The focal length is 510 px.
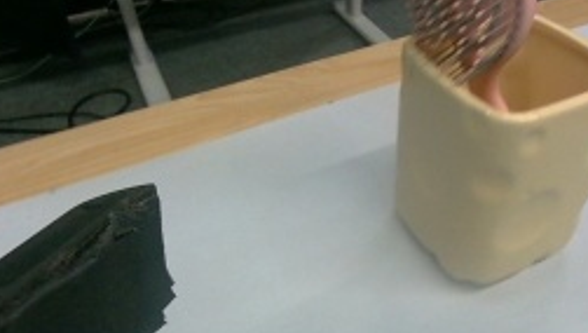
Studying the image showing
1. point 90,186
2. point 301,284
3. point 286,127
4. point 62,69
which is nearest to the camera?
point 301,284

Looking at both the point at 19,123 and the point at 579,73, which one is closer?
the point at 579,73

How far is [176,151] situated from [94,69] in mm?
1498

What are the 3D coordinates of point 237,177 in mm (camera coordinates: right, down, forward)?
(-35, 7, 342)

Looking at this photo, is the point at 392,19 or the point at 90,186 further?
the point at 392,19

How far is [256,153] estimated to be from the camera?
0.359 m

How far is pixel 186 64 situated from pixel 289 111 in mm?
1387

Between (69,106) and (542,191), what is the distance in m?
1.600

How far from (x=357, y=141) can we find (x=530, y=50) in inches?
5.49

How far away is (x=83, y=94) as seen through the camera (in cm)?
164.6

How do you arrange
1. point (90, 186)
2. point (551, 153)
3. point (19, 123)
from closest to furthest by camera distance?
point (551, 153) < point (90, 186) < point (19, 123)

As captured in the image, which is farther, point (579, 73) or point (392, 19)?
point (392, 19)

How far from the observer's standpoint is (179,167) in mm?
354

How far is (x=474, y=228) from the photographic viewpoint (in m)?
0.223

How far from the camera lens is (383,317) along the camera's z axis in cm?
24.9

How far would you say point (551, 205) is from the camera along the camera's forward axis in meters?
0.222

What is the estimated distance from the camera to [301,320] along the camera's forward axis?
0.254 meters

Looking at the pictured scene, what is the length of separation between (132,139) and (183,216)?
123 millimetres

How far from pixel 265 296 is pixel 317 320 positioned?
0.031 metres

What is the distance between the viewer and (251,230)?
0.304 metres

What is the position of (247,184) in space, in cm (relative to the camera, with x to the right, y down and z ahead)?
(-2.9, 1.2, 33.6)

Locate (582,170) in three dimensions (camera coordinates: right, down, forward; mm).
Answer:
(130, 1, 214)

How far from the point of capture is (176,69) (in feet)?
5.669
